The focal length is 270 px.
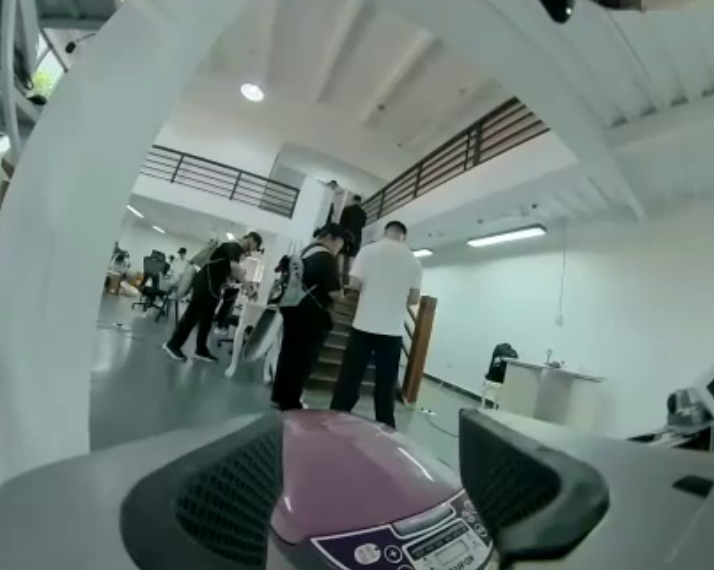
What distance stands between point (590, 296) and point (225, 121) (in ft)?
26.156

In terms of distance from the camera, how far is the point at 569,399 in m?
1.952

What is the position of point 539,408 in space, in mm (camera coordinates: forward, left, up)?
(2481, -2057, -1411)

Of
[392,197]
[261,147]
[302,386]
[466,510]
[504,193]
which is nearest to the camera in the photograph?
[466,510]

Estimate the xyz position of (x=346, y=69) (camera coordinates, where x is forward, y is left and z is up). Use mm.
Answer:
(5273, 310, 5061)

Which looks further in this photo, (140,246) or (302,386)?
(140,246)

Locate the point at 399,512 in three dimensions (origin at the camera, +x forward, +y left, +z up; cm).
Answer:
(21.0, -3.9, -22.2)

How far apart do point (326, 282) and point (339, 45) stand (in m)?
5.692

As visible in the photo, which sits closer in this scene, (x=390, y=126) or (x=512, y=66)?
(x=512, y=66)

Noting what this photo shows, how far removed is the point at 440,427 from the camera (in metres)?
2.261

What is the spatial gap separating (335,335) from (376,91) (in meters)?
6.119

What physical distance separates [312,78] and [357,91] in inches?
45.26

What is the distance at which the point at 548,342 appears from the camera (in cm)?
267.8

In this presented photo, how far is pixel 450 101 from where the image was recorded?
5.350 m

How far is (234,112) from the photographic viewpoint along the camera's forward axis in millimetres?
5761

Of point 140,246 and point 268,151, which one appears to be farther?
point 268,151

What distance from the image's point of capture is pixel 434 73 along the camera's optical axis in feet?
15.512

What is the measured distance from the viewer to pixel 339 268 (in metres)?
2.023

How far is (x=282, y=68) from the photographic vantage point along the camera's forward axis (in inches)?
211.15

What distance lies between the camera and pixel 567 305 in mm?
2560

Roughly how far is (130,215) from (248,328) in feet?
16.576

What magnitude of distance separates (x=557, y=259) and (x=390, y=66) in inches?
210.19

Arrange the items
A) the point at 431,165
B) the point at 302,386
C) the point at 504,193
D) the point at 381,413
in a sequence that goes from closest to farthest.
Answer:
the point at 381,413
the point at 302,386
the point at 504,193
the point at 431,165
